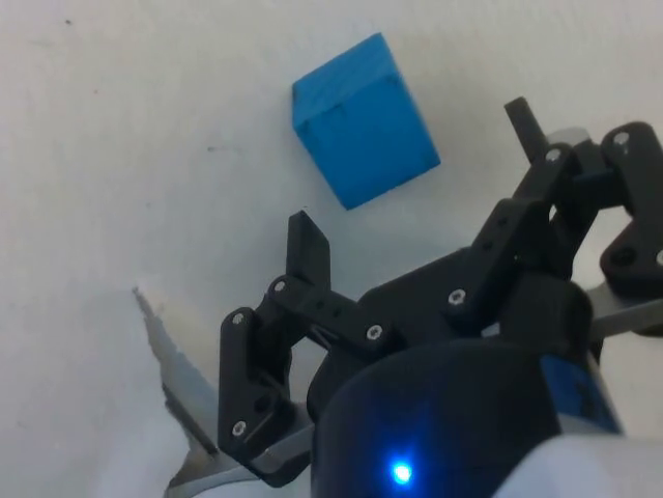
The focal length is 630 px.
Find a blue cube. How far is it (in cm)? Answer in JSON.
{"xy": [363, 121], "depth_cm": 26.5}
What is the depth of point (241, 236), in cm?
35.4
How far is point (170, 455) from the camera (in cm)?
43.8
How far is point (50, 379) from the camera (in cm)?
41.2
